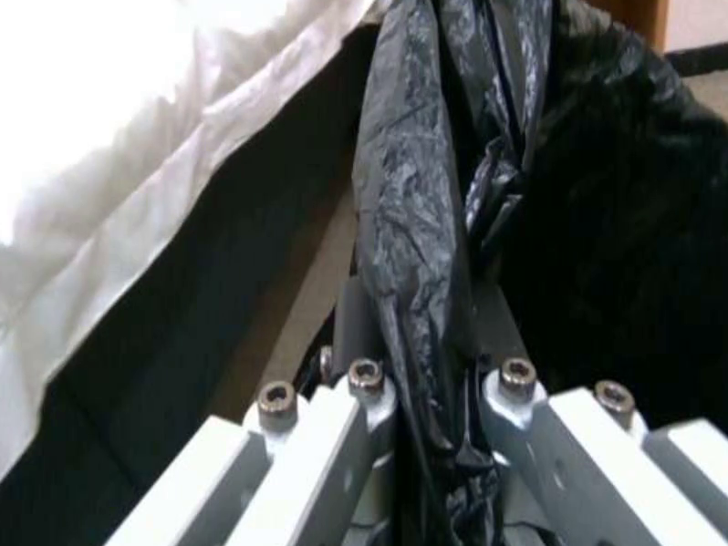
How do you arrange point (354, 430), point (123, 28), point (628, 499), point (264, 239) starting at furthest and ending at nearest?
1. point (264, 239)
2. point (123, 28)
3. point (354, 430)
4. point (628, 499)

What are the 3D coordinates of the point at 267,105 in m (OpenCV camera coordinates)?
(-0.095, -0.124, 0.438)

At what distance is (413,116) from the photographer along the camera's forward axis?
0.112 m

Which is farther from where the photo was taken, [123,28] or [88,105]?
[123,28]

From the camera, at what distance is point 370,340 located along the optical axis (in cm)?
10.8

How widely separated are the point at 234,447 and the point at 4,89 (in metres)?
0.226

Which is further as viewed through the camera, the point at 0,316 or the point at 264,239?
the point at 264,239

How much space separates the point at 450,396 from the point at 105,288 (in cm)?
25.4

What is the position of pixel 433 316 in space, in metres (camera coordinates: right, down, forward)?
(0.015, 0.007, 0.098)

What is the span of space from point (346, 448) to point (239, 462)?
19mm

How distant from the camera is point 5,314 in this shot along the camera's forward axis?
21.3cm

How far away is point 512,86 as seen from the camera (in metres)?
0.117

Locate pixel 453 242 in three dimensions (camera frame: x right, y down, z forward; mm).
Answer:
(20, -5, 102)

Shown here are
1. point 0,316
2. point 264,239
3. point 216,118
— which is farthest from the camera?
point 264,239

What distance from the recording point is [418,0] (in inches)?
4.78

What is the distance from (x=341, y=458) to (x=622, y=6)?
2.696 feet

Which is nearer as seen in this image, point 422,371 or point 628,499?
point 628,499

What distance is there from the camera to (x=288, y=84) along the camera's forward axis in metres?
0.462

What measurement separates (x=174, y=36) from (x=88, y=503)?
26.5cm

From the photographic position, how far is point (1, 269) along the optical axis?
209 millimetres

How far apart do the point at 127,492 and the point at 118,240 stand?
0.552 ft

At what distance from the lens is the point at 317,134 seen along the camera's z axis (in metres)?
0.645

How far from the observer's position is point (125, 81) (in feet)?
0.927
